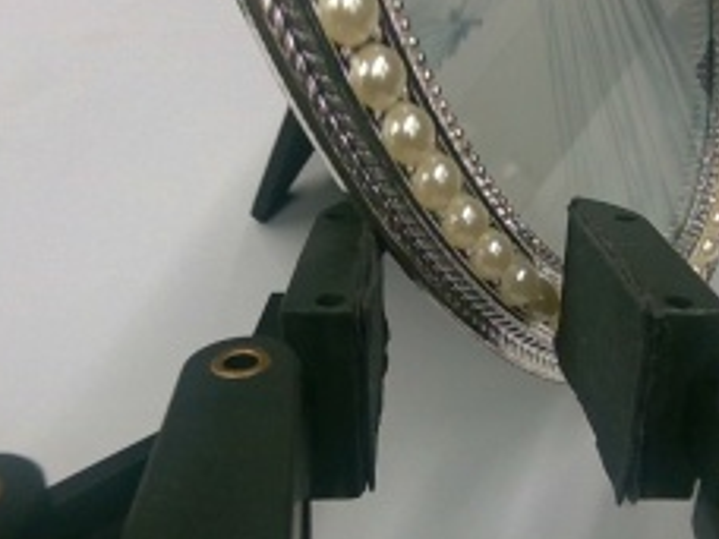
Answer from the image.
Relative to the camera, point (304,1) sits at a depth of 8.5 cm.
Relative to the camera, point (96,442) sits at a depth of 17.3 cm.
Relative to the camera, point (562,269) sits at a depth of 10.4 cm.
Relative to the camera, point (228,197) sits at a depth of 21.4 cm.
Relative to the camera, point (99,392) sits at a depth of 18.3 cm.
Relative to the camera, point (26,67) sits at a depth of 27.5 cm.
